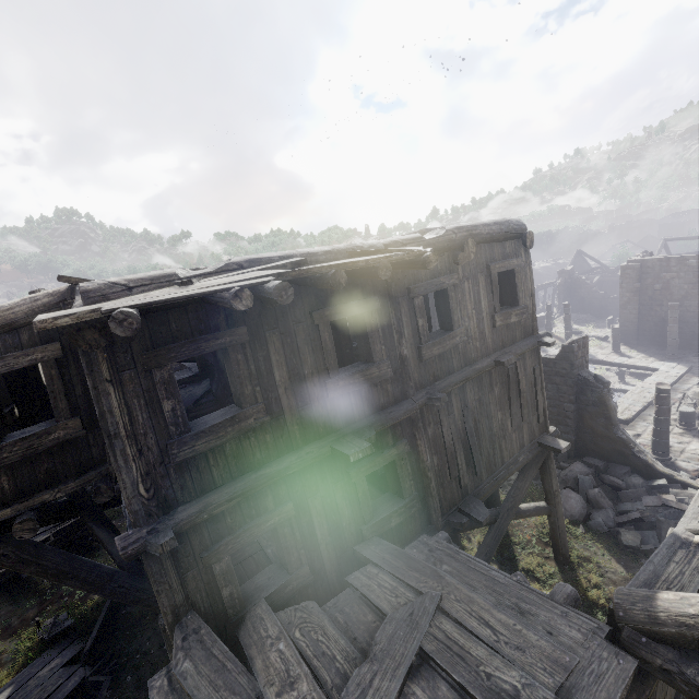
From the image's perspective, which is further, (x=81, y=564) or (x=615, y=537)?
(x=615, y=537)

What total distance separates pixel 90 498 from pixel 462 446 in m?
8.22

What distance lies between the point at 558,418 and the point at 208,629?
590 inches

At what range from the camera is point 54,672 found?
8.30 meters

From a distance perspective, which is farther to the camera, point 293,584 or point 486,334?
point 486,334

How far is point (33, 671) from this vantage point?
325 inches

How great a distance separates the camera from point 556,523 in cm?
1016

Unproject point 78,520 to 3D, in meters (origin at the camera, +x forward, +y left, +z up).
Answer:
(12.12, 9.42, -5.93)

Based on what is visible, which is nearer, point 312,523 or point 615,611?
point 615,611

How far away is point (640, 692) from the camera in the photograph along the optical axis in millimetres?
3348

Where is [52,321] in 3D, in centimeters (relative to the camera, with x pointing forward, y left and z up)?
(325, 276, 26)

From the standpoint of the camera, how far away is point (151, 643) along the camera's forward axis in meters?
9.23

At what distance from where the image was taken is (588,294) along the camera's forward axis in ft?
129

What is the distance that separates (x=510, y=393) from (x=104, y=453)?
8.42 metres

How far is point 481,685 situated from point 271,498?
321 cm

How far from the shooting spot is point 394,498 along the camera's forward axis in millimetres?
6754

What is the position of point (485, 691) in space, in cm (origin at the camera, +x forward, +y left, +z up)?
(313, -122, -307)

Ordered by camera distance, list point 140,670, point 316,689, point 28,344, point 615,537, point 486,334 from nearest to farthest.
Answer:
point 316,689, point 28,344, point 486,334, point 140,670, point 615,537

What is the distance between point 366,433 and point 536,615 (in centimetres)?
305

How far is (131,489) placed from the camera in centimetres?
415

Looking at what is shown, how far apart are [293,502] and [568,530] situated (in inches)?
431

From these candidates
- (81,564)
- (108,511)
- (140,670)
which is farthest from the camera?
(108,511)

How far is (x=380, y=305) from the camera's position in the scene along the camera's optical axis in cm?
620
